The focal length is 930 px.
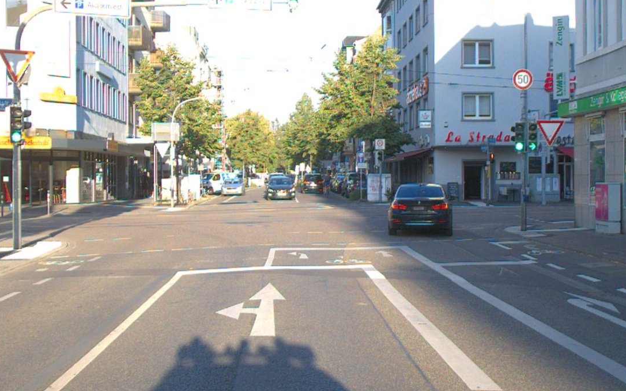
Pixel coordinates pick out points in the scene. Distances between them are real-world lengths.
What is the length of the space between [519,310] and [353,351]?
12.1 ft

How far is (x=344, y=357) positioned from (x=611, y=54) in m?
20.2

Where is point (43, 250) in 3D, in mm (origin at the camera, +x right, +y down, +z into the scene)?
(-6080, 1173, 21044)

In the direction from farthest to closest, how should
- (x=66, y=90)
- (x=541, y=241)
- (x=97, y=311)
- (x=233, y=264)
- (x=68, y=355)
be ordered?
(x=66, y=90)
(x=541, y=241)
(x=233, y=264)
(x=97, y=311)
(x=68, y=355)

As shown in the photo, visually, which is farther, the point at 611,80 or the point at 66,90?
the point at 66,90

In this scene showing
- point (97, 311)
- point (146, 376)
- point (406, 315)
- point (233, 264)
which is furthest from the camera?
point (233, 264)

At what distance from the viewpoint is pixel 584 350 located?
863 centimetres

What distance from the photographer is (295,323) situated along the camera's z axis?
9.89 meters

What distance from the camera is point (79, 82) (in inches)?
1883

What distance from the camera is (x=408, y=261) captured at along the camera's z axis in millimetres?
17835

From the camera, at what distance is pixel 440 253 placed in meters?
19.8

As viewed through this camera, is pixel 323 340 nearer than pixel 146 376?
No

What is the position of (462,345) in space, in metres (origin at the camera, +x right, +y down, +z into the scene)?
(1.41, 1.35, 8.77)

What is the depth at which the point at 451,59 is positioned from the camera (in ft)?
186

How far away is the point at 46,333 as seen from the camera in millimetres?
9727

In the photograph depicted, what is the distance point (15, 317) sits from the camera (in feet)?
36.3

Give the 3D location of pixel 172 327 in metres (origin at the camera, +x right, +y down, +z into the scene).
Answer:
(-1.47, 1.32, 9.78)

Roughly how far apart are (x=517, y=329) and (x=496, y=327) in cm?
24

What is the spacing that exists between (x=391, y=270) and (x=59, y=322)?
6720mm

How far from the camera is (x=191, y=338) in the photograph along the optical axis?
29.4ft

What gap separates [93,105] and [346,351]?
45.2 m

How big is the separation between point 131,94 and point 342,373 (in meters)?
60.0

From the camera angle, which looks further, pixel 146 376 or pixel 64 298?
pixel 64 298
